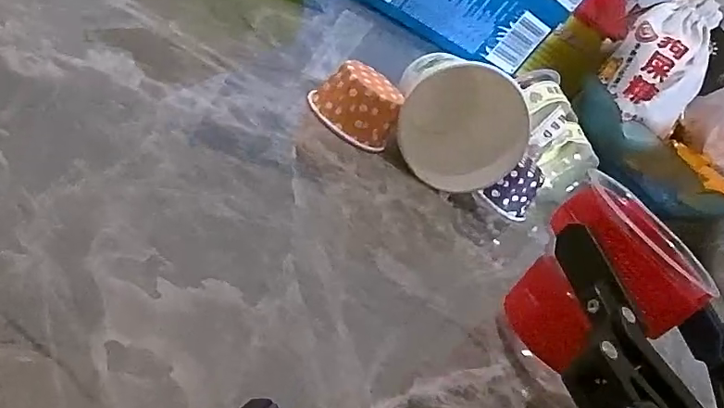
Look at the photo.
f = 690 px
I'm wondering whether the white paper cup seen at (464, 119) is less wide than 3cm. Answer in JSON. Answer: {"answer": false}
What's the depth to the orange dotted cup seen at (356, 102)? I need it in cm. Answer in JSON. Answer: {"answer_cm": 33.7}
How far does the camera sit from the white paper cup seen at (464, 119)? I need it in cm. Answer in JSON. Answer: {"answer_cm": 35.9}
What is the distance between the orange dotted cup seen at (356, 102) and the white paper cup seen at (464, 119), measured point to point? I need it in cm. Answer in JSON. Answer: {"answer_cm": 5.8}
